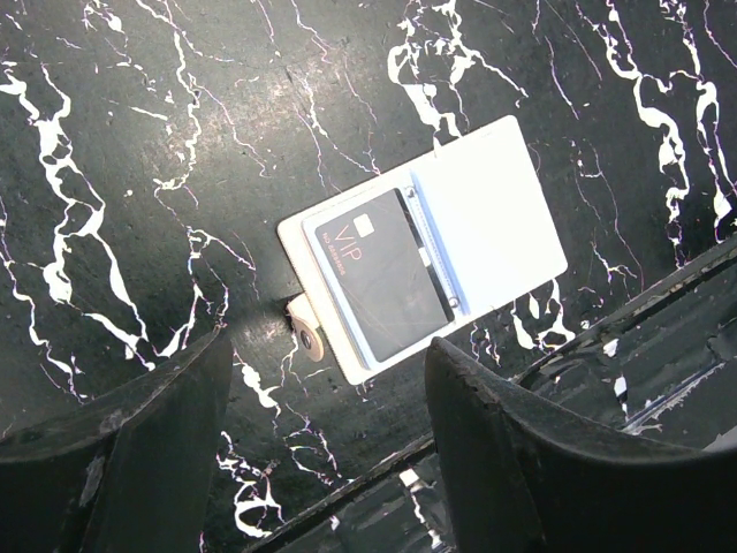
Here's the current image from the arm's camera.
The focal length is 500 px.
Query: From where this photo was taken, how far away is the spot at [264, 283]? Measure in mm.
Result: About 271 millimetres.
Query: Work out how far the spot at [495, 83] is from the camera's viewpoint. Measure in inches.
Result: About 11.9 inches.
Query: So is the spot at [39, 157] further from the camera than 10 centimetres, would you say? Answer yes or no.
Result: Yes.
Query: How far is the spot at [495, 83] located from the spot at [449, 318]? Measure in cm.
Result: About 14.2 centimetres.
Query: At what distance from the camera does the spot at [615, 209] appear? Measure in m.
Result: About 0.340 metres.
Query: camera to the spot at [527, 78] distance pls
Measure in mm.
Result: About 308 millimetres.
